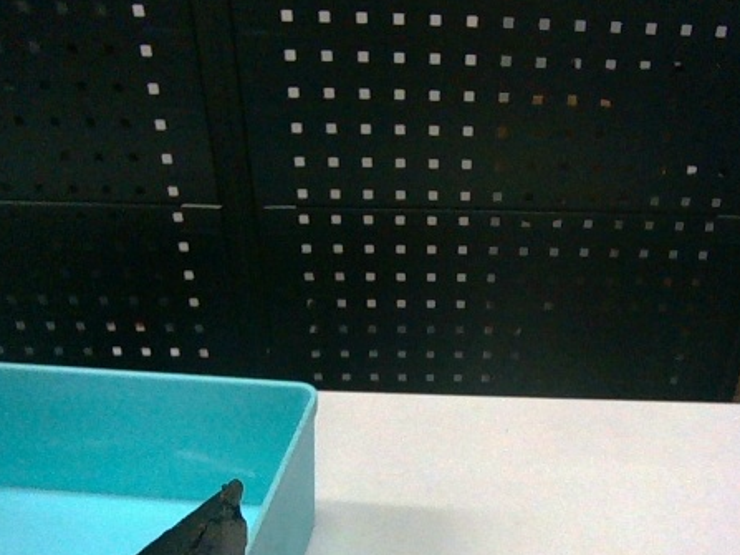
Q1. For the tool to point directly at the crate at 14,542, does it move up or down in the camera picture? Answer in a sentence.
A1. Nudge it down.

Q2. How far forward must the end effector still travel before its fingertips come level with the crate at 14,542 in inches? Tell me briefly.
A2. 8.6 inches from the fingertips.

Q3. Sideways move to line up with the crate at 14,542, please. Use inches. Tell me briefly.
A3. From here, 11.3 inches to the left.

